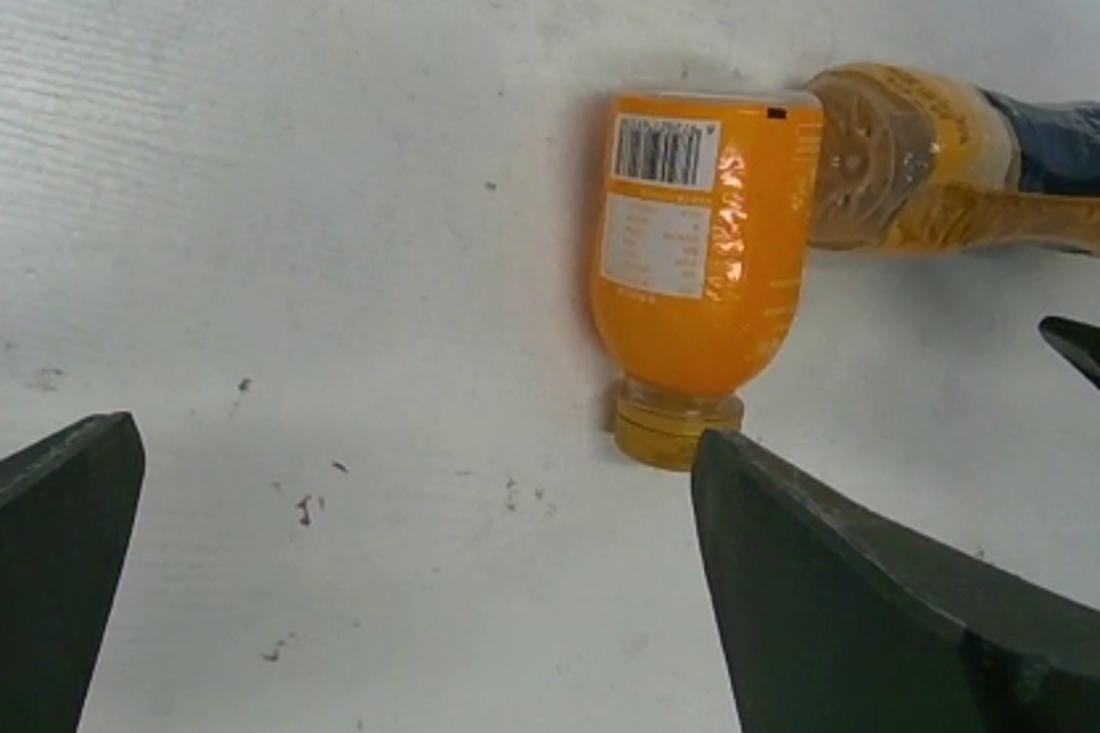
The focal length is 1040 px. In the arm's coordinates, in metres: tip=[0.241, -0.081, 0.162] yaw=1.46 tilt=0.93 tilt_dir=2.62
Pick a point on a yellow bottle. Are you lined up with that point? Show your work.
Yellow bottle: at (935, 164)
Where the gripper would land, going straight down: (171, 357)
Offset right in the image ≈ 0.223 m
Offset up in the image ≈ 0.059 m
Image right, in the arm's axes = (cos(yaw), sin(yaw)) = (cos(1.46), sin(1.46)) = (0.111, 0.994)
Image up, in the arm's axes = (-sin(yaw), cos(yaw)) = (-0.994, 0.111)
Move = offset right × image right + offset up × image up = 0.223 × (0.111, 0.994) + 0.059 × (-0.994, 0.111) = (-0.034, 0.228) m
New position = tip + move = (0.241, -0.081) + (-0.034, 0.228) = (0.207, 0.147) m
Distance to move = √((-0.034)² + 0.228²) = 0.231 m
Lined up (within 0.02 m)? 0.231 ≥ 0.02, so no
